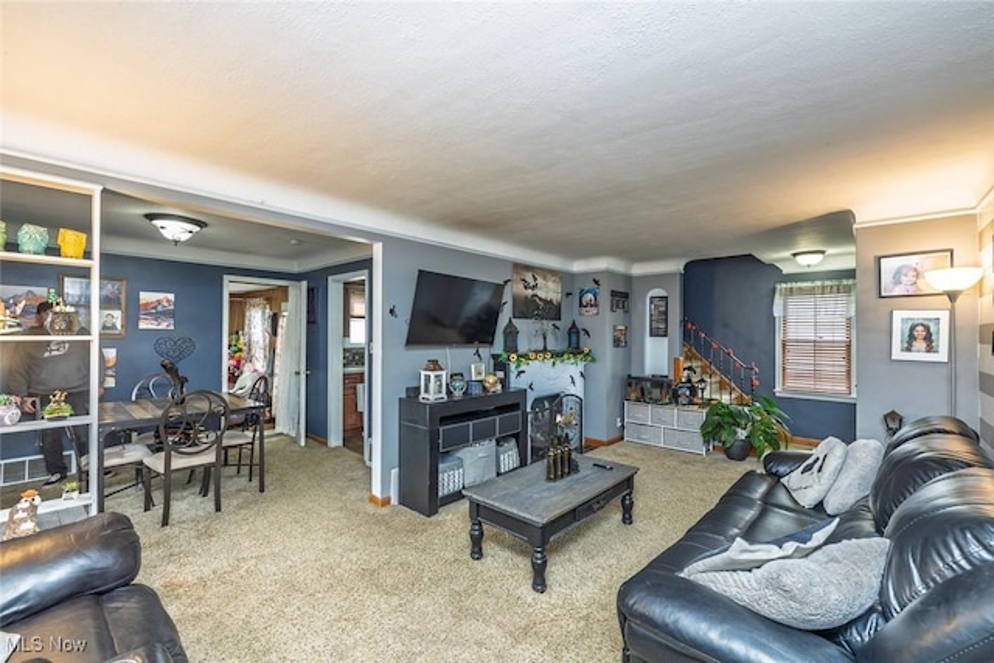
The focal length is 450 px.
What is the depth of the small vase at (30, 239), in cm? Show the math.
Opposite edges: (16, 239), (49, 239)
Real size ~ 16.1 cm
Apparent size = 49 - 16 = 33 px
Distance from the camera = focal length * real size / apparent size = 450 * 16.1 / 33 = 219.5 cm
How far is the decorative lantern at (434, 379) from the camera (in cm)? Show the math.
Opposite edges: (433, 358), (433, 401)
Real size ~ 35.1 cm
Apparent size = 401 - 358 = 43 px
Distance from the camera = focal length * real size / apparent size = 450 * 35.1 / 43 = 367.3 cm
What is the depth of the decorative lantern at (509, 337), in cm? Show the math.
Opposite edges: (510, 317), (510, 353)
Real size ~ 38.4 cm
Apparent size = 353 - 317 = 36 px
Distance from the camera = focal length * real size / apparent size = 450 * 38.4 / 36 = 480.0 cm
